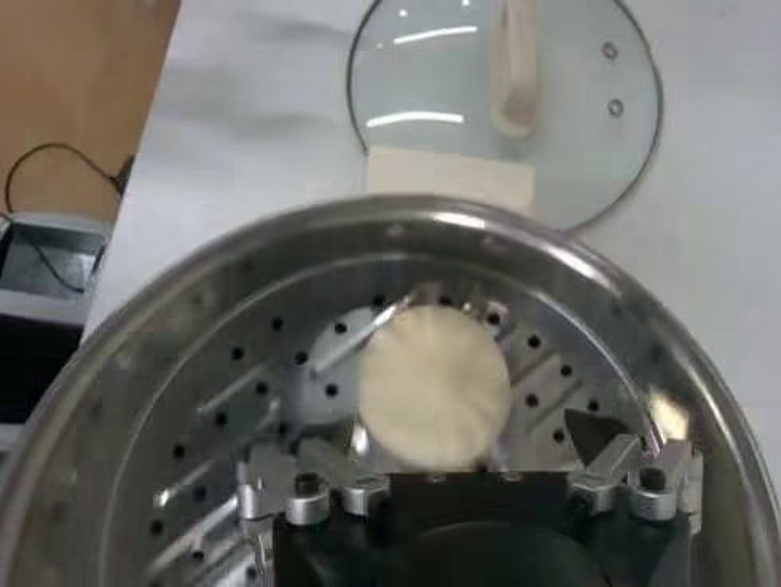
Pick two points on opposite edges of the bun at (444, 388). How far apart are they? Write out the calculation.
True size ≈ 6.9 cm
Edge pixels: (359, 388), (510, 388)
Size in pixels = 510 - 359 = 151 px
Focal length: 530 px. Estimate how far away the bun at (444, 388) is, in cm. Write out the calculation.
Depth = focal length * true size / size in pixels = 530 * 6.9 / 151 = 24.2 cm
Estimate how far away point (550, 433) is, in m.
0.273
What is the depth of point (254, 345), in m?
0.272
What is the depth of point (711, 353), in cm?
43.8
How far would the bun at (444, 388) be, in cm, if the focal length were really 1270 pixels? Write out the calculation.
Depth = focal length * true size / size in pixels = 1270 * 6.9 / 151 = 58.0 cm
